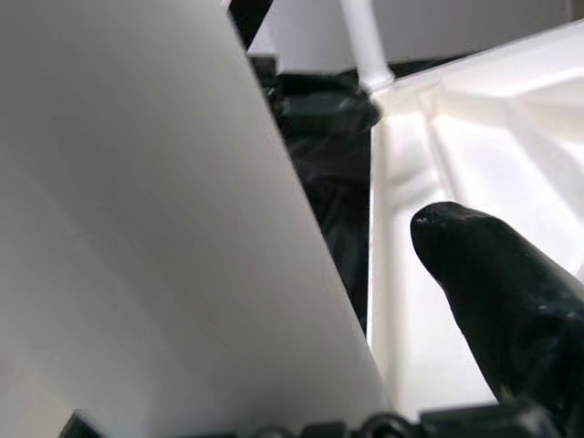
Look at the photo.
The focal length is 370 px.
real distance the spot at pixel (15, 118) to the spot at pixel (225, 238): 1.6 inches
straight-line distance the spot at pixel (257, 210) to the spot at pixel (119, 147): 1.0 inches
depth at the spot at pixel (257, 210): 2.5 inches
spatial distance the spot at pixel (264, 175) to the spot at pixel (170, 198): 0.7 inches
